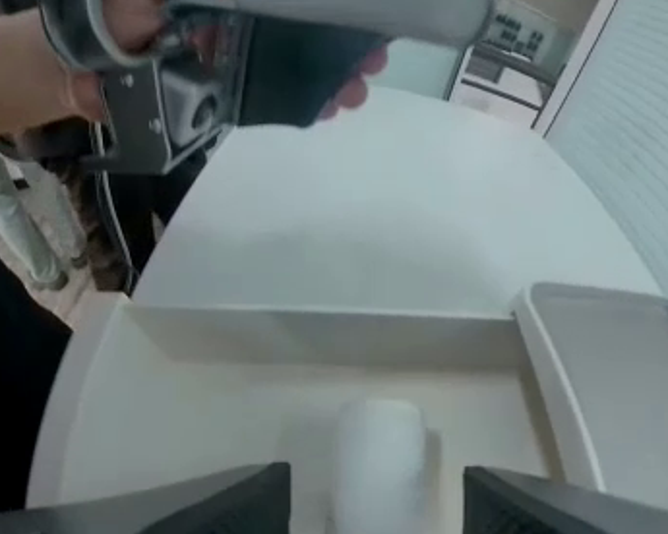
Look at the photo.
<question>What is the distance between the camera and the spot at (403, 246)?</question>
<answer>~25.3cm</answer>
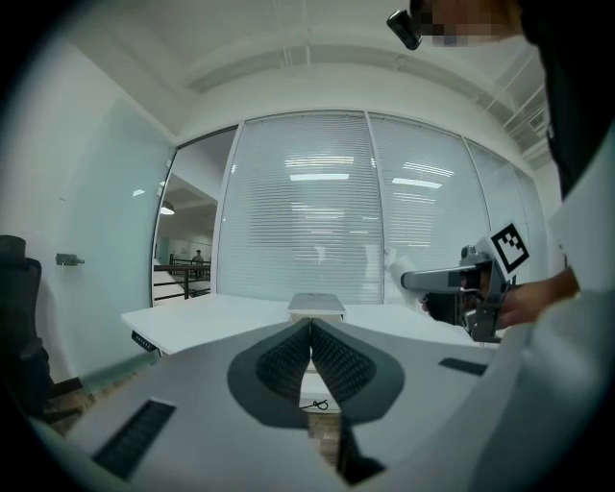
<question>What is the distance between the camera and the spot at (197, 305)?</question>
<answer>~58.8cm</answer>
